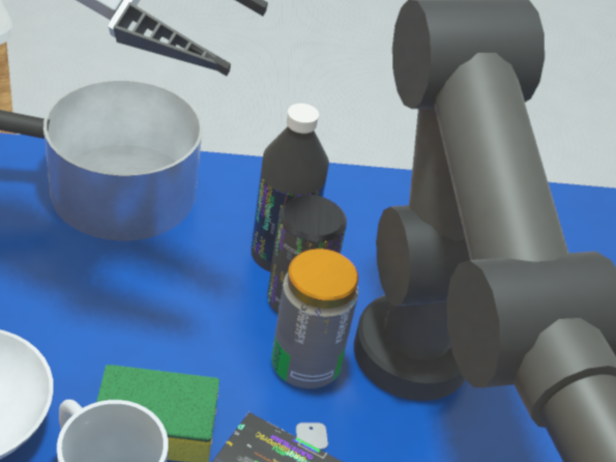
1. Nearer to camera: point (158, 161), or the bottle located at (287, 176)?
The bottle located at (287, 176).
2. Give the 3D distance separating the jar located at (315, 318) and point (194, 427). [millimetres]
142 millimeters.
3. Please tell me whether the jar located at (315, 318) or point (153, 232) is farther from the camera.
Point (153, 232).
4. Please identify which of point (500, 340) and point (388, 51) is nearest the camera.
Point (500, 340).
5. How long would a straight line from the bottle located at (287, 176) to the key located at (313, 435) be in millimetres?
250 millimeters.
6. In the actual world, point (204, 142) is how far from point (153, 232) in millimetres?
1249 millimeters.
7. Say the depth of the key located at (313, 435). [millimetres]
911 millimeters.
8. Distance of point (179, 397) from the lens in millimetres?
876 millimeters.
